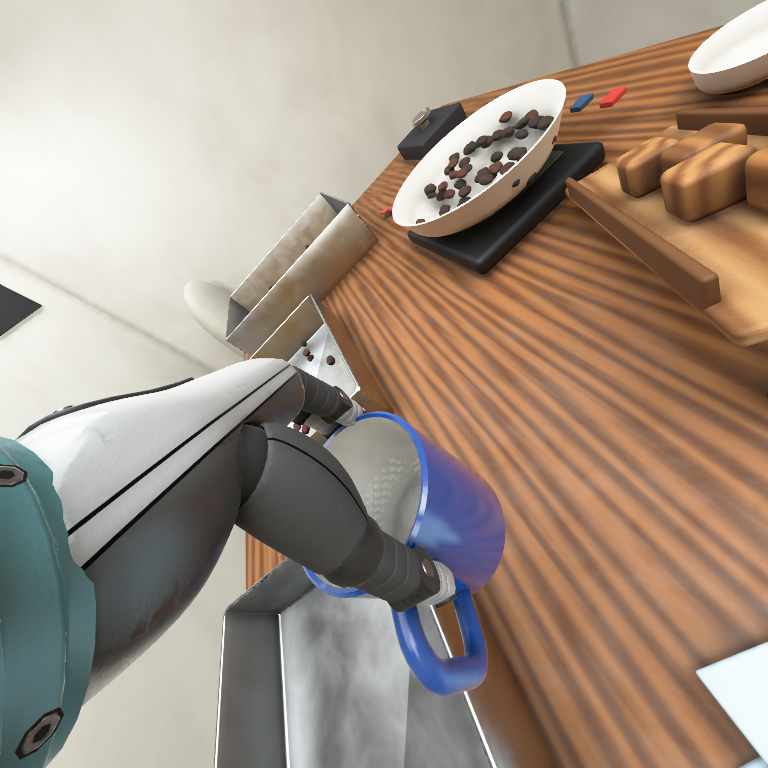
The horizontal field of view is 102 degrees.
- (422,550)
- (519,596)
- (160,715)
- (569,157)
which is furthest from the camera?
(160,715)

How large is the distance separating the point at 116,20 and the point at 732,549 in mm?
2429

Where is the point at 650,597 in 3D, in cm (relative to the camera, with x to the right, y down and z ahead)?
(20.4, 16.3, 23.7)

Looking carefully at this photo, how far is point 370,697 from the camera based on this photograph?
0.314 m

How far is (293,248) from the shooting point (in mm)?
1167

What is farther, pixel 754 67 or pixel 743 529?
pixel 754 67

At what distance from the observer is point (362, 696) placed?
319 mm

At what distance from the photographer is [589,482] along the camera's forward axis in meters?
0.297

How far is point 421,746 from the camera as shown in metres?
0.270

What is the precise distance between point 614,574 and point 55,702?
1.109 feet

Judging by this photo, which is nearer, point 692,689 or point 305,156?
point 692,689

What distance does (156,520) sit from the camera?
0.168ft

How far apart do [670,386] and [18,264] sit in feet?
8.631

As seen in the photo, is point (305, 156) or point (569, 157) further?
point (305, 156)

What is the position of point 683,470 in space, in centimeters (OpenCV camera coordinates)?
(25.2, 7.3, 26.1)

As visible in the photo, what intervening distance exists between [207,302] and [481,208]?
174.1cm

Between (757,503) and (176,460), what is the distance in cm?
36.4

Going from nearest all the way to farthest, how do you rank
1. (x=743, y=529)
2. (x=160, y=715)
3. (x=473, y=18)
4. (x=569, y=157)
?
(x=743, y=529) → (x=569, y=157) → (x=160, y=715) → (x=473, y=18)

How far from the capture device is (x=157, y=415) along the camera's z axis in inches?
2.48

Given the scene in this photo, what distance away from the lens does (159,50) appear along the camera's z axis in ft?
4.592

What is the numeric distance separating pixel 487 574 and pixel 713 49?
737mm

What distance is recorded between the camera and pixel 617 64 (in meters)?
0.605

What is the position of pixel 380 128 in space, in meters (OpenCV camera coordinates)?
(-0.021, -1.523, 1.845)
